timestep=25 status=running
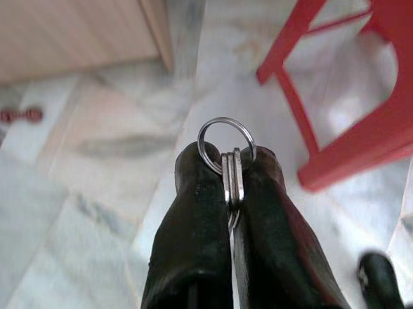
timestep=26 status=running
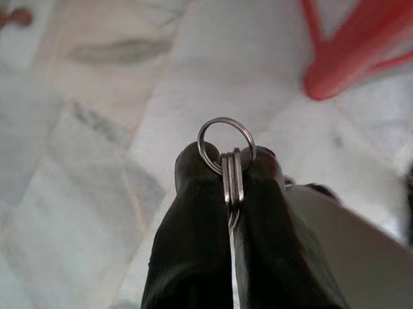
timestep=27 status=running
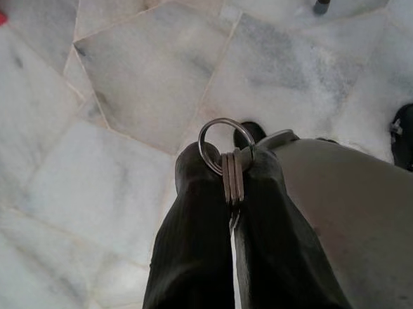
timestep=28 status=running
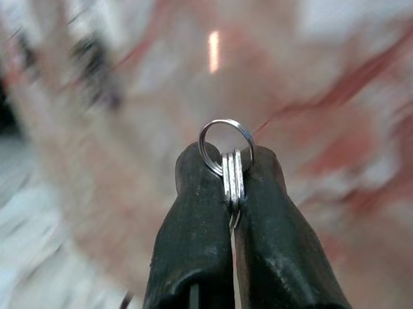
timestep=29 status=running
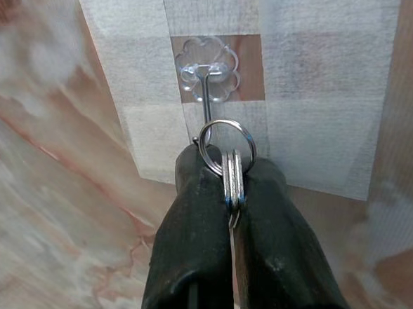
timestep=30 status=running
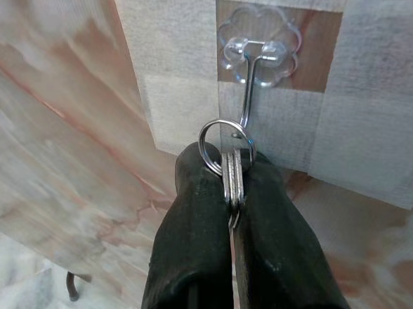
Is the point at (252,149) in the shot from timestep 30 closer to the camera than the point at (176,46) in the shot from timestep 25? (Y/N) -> Y.
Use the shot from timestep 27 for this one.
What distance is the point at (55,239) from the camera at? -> 31.8 in.
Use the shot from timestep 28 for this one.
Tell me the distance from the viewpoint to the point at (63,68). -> 16.7 in.
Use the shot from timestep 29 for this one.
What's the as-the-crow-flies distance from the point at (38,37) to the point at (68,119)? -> 1.6 in.
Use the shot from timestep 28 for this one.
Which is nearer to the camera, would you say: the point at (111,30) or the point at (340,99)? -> The point at (340,99).
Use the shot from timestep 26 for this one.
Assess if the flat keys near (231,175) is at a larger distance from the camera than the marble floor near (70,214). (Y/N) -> N.
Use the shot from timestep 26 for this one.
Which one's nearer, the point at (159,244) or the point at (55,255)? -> The point at (159,244).
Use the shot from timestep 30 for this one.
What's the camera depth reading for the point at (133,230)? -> 9.4 in.
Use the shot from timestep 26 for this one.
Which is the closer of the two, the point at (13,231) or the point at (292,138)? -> The point at (292,138).
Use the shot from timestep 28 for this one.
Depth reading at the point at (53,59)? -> 17.0 in.
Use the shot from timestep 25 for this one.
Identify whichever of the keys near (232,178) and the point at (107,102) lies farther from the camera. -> The point at (107,102).
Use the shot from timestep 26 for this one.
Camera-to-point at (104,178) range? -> 25.8 in.
